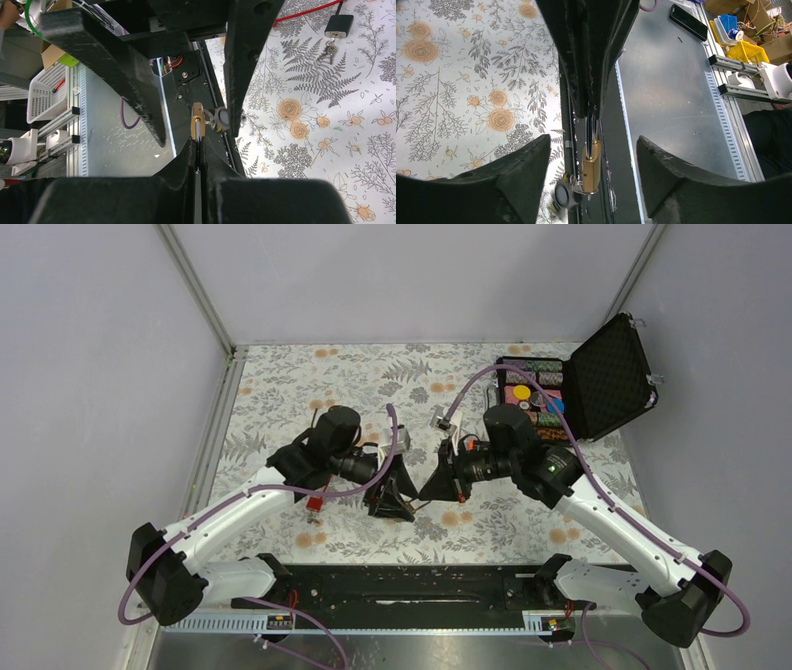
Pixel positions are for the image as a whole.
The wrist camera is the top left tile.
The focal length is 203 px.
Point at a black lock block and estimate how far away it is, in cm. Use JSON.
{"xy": [338, 25], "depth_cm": 33.1}
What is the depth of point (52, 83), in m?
1.12
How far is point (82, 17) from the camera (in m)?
0.09
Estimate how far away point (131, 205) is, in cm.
3.1
